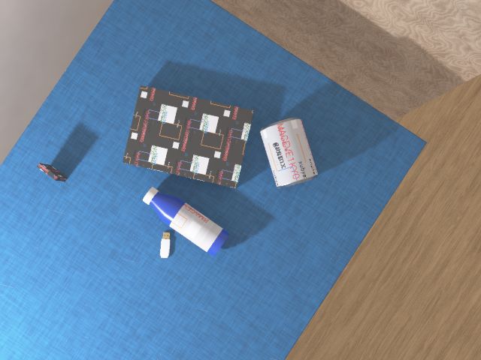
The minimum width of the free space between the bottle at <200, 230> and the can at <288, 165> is 12 centimetres.
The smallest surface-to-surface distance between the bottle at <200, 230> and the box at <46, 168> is 14 centimetres.
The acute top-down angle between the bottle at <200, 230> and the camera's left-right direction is 35°.
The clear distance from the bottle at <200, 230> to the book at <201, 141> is 3 centimetres.
